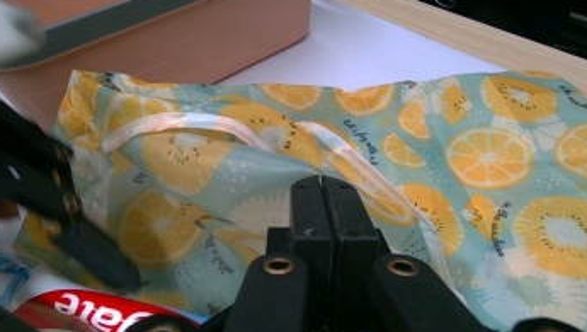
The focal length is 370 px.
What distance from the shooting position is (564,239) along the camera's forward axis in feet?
0.640

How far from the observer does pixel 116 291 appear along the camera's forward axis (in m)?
0.174

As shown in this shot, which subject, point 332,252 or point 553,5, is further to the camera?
point 553,5

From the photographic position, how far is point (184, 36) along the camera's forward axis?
10.34 inches

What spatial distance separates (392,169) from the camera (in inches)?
9.30

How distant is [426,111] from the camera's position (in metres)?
0.267

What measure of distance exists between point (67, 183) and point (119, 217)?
0.034 meters

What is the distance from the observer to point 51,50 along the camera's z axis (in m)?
0.205

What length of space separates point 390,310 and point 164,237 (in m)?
0.150

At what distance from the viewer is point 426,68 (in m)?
0.323

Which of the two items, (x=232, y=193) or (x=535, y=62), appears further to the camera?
(x=535, y=62)

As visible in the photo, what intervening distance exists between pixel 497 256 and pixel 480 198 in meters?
0.039

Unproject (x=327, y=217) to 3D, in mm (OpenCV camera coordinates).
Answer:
(8, 12, 87)

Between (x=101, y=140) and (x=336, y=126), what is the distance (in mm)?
151

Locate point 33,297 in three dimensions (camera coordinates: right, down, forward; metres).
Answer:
(-0.111, 0.056, 0.151)

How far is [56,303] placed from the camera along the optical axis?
0.461 ft
